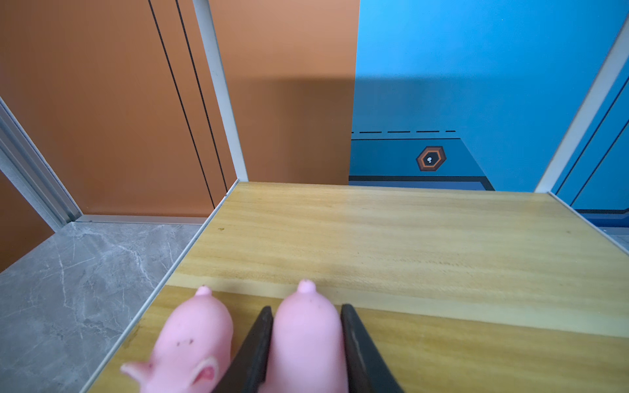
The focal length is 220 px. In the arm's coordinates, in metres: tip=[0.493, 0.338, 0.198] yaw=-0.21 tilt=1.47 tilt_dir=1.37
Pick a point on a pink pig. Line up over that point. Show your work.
Pink pig: pixel (186, 366)
Going straight down, the gripper lands at: (304, 315)
Error right in the image ≈ -0.042 m
Error up in the image ≈ -0.017 m
Image right, in the arm's axes = (cos(yaw), sin(yaw)) = (cos(-0.21), sin(-0.21)) = (0.978, -0.208)
Image up, in the arm's axes = (-sin(yaw), cos(yaw)) = (0.208, 0.978)
Move = error right · image right + error up · image up = -0.042 · (0.978, -0.208) + (-0.017) · (0.208, 0.978) = (-0.045, -0.008) m
New position = tip + move = (0.493, 0.338) + (-0.045, -0.008) = (0.448, 0.330) m
Length of the move = √((-0.045)² + (-0.008)²) = 0.046 m
Lined up before moving (within 0.02 m)? 0.046 ≥ 0.02, so no
